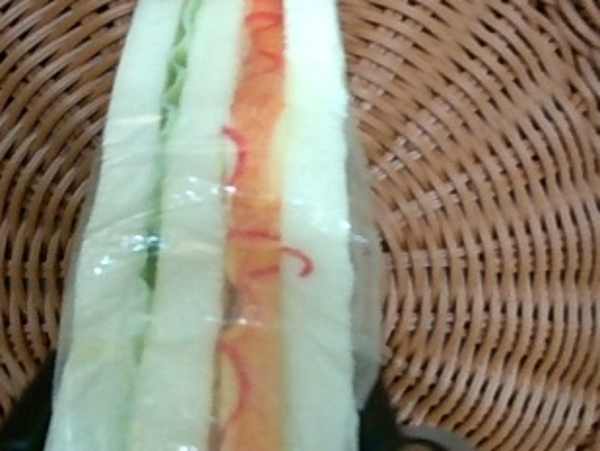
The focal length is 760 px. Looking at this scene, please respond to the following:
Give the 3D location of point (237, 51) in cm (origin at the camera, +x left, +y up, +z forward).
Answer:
(1.3, 3.7, 15.9)

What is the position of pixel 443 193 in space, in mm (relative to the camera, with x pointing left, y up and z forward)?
(-40, 9, 213)

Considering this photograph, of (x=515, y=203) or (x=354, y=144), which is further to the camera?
(x=515, y=203)

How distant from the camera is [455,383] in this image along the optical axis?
227 mm

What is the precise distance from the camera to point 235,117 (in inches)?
5.89

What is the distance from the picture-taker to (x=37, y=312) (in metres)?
0.215

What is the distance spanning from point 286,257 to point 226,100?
37 mm

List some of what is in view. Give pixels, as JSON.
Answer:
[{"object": "film", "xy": [230, 249]}]

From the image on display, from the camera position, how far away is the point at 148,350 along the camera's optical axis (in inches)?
5.06

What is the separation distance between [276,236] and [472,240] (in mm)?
95

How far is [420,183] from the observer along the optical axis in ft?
0.701

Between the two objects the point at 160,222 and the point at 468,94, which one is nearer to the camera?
the point at 160,222

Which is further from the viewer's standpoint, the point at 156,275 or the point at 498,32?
the point at 498,32

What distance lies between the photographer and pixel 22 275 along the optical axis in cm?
21.3

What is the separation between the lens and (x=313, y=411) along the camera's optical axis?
0.417ft

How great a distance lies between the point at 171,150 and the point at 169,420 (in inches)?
2.03

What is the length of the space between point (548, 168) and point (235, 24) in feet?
0.330

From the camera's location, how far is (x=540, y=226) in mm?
217
